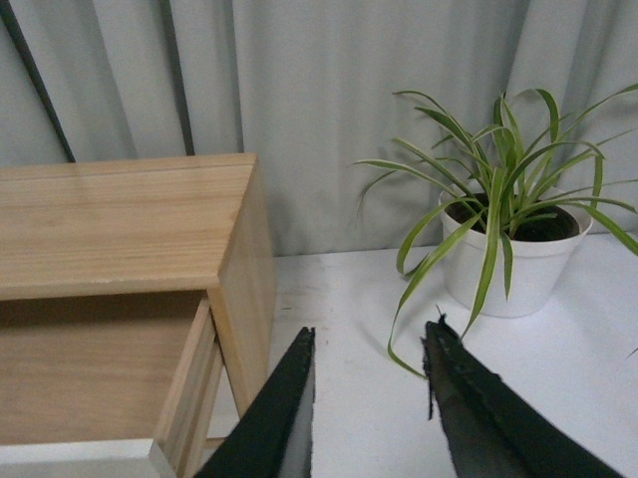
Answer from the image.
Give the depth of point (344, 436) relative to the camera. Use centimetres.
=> 39.3 cm.
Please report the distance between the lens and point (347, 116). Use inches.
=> 20.8 in.
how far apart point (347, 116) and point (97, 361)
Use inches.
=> 15.9 in.
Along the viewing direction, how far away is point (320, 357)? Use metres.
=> 0.482 m.
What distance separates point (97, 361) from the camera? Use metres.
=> 0.317 m.
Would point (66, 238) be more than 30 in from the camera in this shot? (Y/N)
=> N.
